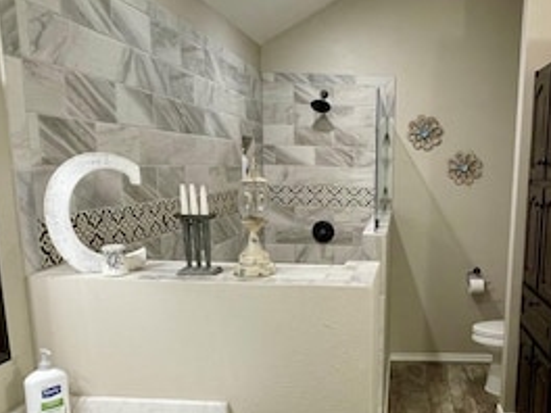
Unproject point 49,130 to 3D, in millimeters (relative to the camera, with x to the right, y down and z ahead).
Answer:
(-659, -217, 1992)

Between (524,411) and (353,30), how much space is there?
9.95 feet

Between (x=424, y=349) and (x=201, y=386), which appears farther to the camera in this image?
(x=424, y=349)

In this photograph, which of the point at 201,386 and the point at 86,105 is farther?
the point at 86,105

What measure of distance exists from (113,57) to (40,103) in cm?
52

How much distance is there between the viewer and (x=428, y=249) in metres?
4.38

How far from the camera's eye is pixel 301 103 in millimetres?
4527

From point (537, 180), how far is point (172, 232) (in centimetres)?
193

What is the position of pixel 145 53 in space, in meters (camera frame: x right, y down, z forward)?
(-0.50, -0.63, 2.66)

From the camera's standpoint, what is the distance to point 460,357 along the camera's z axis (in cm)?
441

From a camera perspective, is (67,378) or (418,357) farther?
(418,357)

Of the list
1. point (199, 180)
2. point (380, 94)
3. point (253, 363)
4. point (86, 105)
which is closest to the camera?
point (253, 363)

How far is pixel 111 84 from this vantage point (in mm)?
2404

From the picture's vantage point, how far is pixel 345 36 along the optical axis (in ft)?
14.6

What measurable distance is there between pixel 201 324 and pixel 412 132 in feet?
10.0

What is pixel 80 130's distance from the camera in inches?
85.5

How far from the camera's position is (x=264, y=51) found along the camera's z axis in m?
4.64

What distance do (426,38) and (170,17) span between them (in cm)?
217

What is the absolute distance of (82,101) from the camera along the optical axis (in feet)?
7.21

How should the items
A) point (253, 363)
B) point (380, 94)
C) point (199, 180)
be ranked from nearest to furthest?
1. point (253, 363)
2. point (199, 180)
3. point (380, 94)

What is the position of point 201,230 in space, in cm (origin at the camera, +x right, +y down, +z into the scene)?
(-20, 9, 185)

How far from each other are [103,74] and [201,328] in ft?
3.60

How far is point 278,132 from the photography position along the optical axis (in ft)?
15.0
